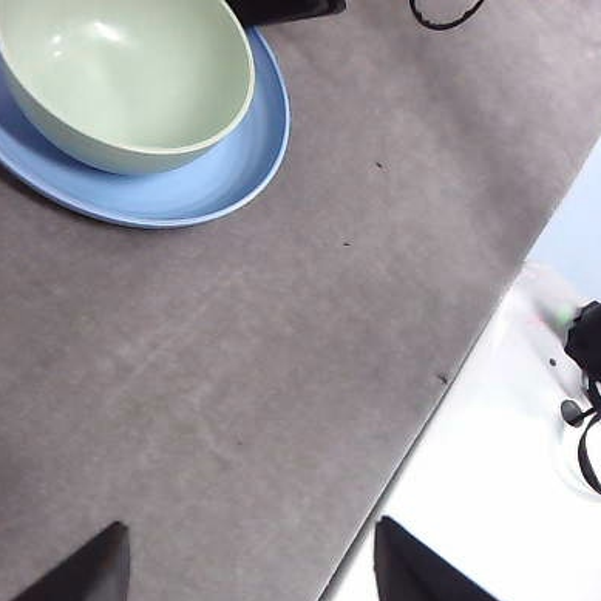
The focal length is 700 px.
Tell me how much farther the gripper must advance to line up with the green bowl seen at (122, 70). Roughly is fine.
36 centimetres in the pointing direction.
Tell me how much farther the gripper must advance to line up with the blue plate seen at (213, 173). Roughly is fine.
34 centimetres in the pointing direction.
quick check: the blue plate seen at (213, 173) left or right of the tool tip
Going by the photo, left.
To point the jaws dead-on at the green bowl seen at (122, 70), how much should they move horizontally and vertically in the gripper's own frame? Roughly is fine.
Move 8 centimetres left and 9 centimetres up.
